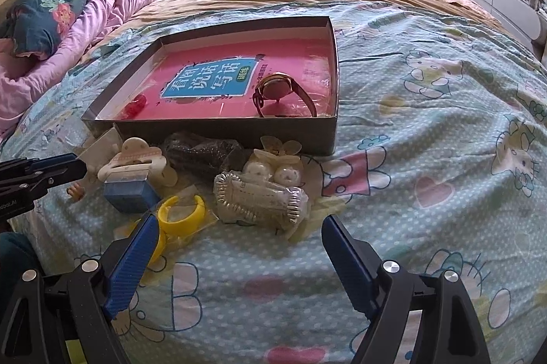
Suppose the blue box @ (128, 193) gets flicked horizontally so it leaves the picture as soon as possible. Does it go left or right?
=> Left
Would the watch take up more of the picture if it were relocated to the silver packaged clip's position?
=> Yes
First claim: the silver packaged clip is closer to the camera than the watch. Second claim: the watch is closer to the camera than the silver packaged clip. Which should be accepted, the first claim or the second claim?
=> The first claim
